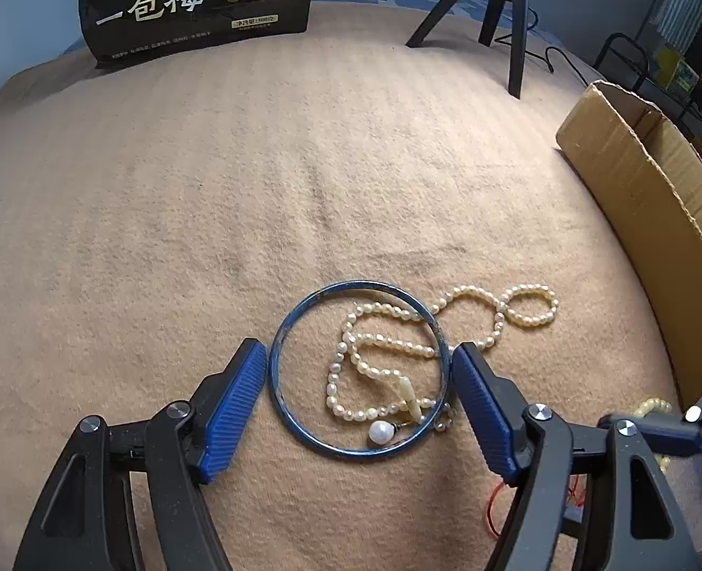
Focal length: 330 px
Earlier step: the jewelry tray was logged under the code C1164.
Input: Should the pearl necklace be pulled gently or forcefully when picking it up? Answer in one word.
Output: Gently
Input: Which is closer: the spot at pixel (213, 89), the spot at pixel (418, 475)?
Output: spot at pixel (418, 475)
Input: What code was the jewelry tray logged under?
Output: The jewelry tray was logged under the code C1164.
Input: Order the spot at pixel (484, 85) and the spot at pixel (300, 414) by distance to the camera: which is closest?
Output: spot at pixel (300, 414)
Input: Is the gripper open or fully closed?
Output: The gripper is open, with its two jaws apart on either side of the blue ring.
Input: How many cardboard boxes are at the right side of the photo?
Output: One cardboard box
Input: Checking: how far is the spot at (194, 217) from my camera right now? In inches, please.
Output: 5.6
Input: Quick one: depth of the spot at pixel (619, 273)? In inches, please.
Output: 6.1
